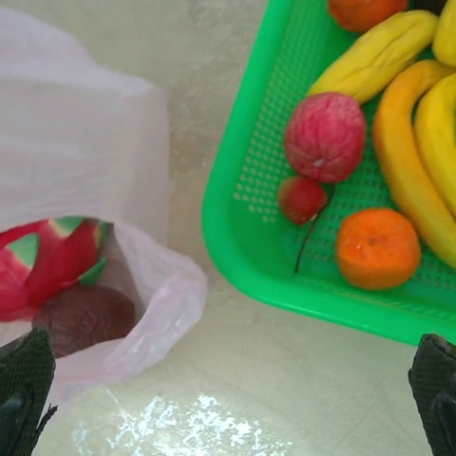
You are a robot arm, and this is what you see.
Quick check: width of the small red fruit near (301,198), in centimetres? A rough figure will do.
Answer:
4 centimetres
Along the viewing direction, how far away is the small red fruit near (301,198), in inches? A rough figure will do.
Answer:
12 inches
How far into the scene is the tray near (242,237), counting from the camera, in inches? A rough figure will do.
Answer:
11 inches
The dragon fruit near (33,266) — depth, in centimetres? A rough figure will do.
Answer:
30 centimetres
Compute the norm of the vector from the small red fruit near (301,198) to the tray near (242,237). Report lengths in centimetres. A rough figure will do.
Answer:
7 centimetres
